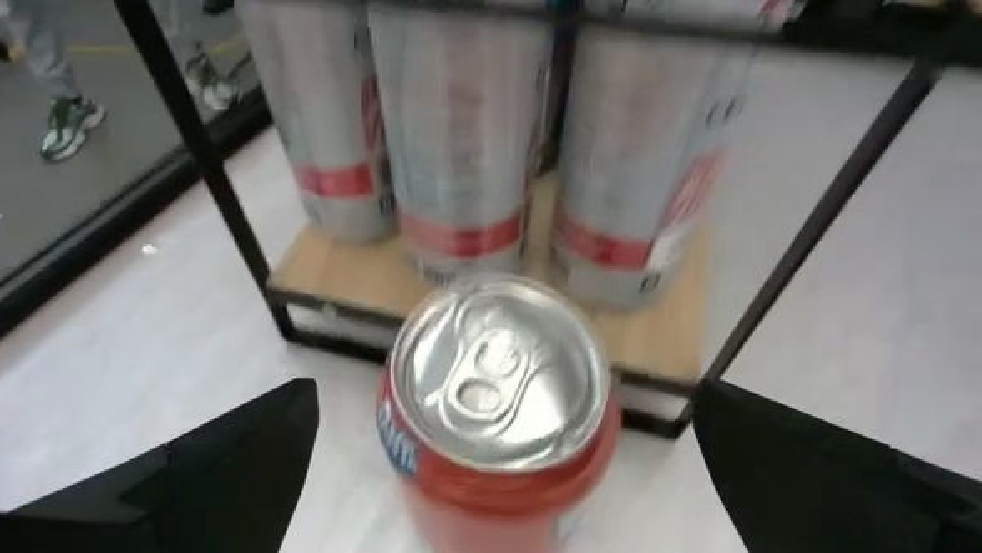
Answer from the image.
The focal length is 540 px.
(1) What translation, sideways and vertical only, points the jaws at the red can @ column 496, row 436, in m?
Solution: Move 0.000 meters left and 0.013 meters down to align with the red can @ column 496, row 436.
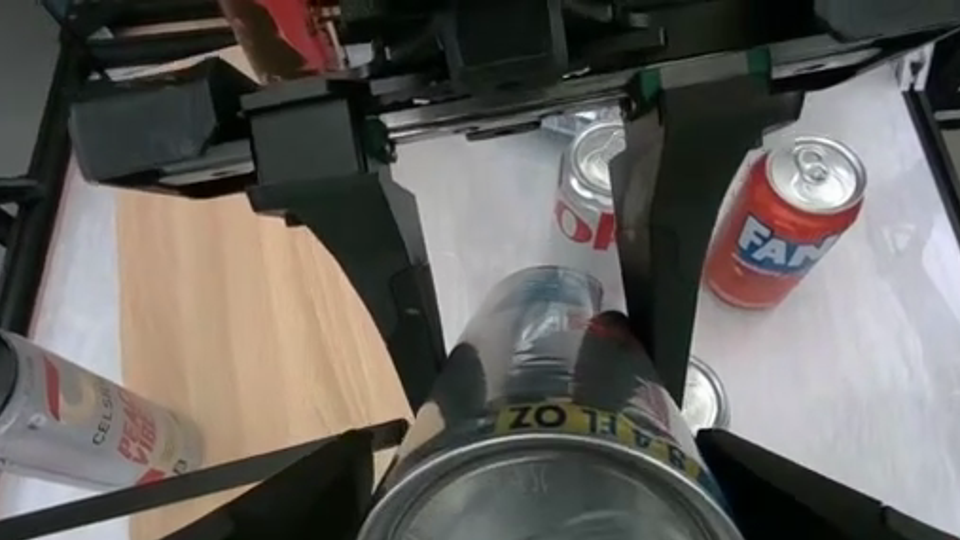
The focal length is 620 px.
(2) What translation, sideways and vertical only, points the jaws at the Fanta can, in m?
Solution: Move 0.166 meters right and 0.009 meters up to align with the Fanta can.
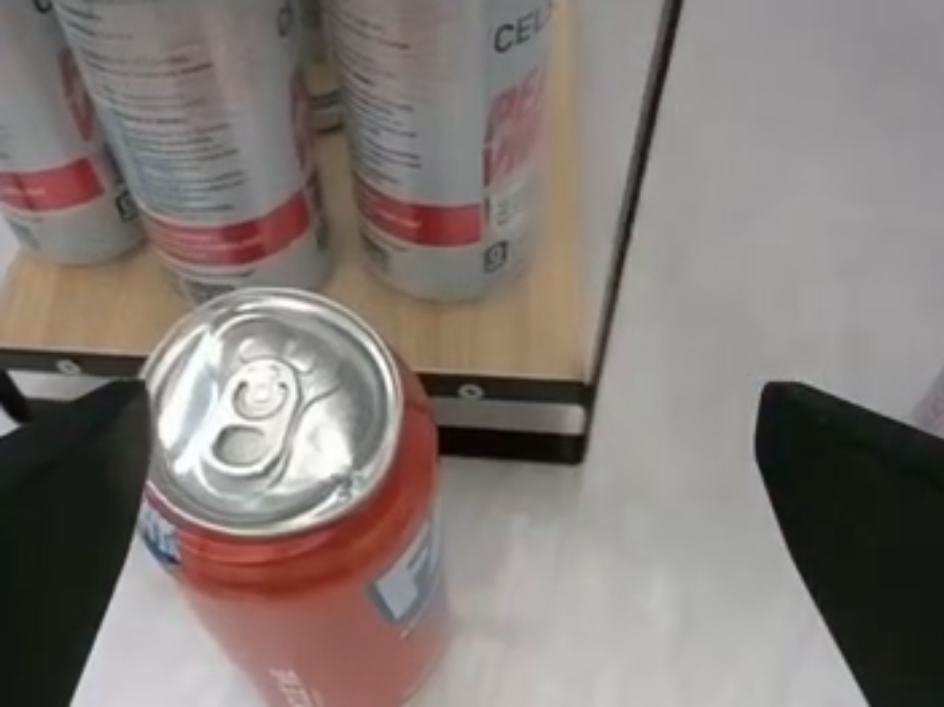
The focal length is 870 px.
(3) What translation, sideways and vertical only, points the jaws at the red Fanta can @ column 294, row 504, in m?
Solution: Move 0.023 meters left and 0.036 meters down to align with the red Fanta can @ column 294, row 504.
